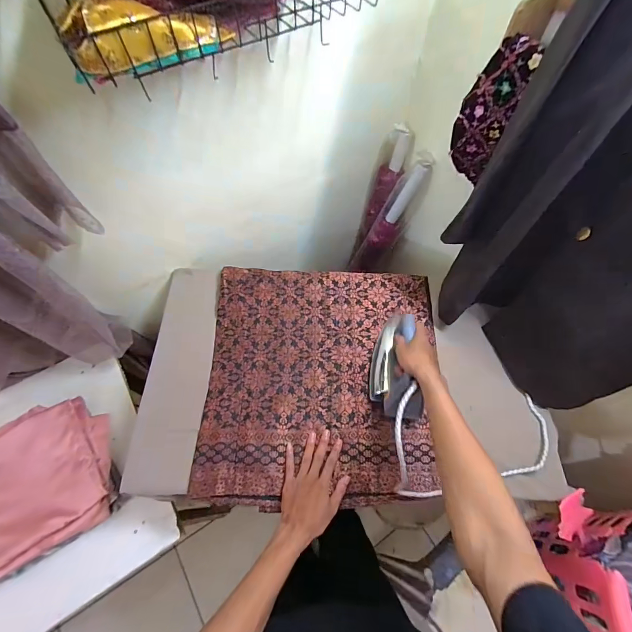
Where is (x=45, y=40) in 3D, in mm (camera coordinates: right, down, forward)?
(-328, -334, 409)

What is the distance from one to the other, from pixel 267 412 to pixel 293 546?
22.6 centimetres

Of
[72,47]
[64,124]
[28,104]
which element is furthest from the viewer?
[64,124]

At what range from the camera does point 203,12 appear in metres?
0.382

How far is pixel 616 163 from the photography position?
44.9cm

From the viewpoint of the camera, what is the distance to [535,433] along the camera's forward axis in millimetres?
638

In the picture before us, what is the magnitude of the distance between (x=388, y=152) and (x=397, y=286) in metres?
0.362

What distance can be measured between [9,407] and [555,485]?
1139mm

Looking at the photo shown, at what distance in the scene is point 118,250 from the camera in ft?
2.214

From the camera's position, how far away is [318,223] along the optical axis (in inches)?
38.12

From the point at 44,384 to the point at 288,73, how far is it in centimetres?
83.7

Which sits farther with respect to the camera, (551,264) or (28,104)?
(551,264)

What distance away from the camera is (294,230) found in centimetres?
83.7

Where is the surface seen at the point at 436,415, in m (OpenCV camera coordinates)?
(0.162, 0.134, 0.449)

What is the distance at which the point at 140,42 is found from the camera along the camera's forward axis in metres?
0.368

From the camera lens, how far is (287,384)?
0.663m

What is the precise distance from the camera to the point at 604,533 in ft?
1.958

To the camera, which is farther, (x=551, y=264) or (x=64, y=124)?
(x=551, y=264)

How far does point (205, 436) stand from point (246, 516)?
83.7 centimetres

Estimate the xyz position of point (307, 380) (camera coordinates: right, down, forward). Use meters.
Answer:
(-0.015, 0.128, 0.666)

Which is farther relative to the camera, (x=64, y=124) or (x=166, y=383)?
(x=166, y=383)

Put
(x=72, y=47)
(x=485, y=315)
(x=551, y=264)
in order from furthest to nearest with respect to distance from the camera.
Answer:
(x=485, y=315)
(x=551, y=264)
(x=72, y=47)

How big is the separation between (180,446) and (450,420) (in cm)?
47.5
